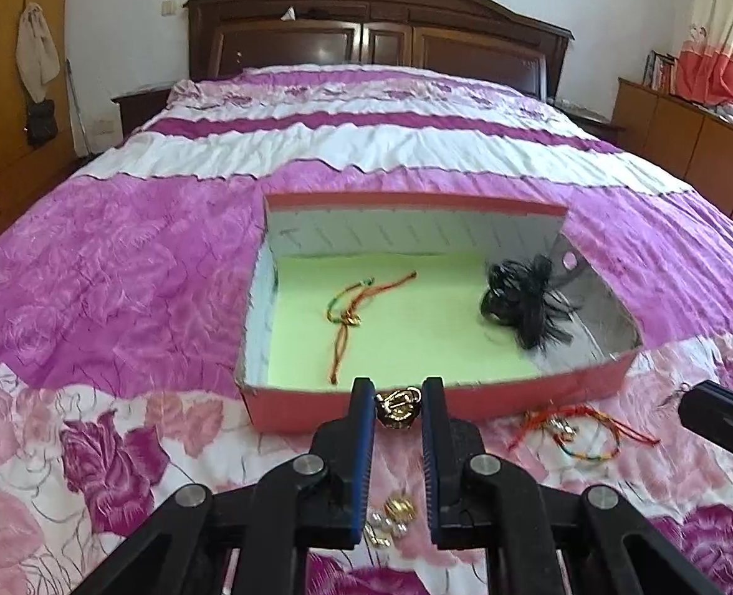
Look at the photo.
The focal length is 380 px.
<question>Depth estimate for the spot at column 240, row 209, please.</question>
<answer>40.6 centimetres.</answer>
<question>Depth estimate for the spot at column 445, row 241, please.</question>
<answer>33.7 centimetres.</answer>
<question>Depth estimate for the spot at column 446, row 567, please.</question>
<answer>16.0 centimetres.</answer>
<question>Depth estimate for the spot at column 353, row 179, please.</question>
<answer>53.6 centimetres.</answer>
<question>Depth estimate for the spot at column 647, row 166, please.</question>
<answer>82.7 centimetres.</answer>
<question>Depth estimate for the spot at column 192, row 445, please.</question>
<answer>20.4 centimetres.</answer>
